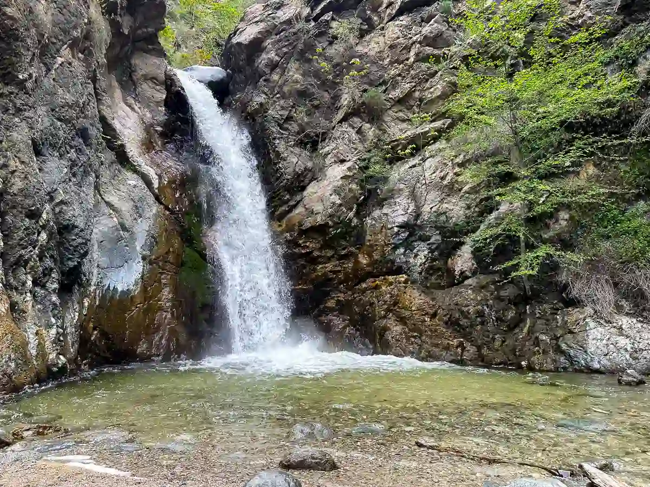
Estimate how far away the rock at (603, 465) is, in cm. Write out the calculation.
Edge pixels: (583, 463), (616, 463)
Actual span ≈ 29.8 cm
Span in pixels = 616 - 583 = 33 px
Focal length ≈ 420 px
Distance from the camera = focal length · actual span / span in pixels = 420 · 29.8 / 33 = 379.3 cm
